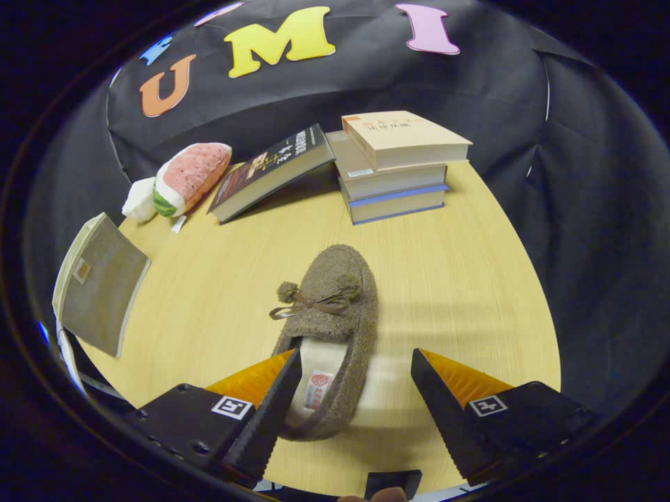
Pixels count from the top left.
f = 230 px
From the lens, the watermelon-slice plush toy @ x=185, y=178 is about 426mm away.
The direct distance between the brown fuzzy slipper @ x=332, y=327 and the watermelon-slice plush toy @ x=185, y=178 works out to 524mm.
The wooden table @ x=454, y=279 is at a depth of 247mm.
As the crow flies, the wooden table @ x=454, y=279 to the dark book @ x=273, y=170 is 335mm.
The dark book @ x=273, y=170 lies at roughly 349mm from the camera.
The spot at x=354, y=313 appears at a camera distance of 173mm.
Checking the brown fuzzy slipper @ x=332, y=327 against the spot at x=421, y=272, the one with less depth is the brown fuzzy slipper @ x=332, y=327.
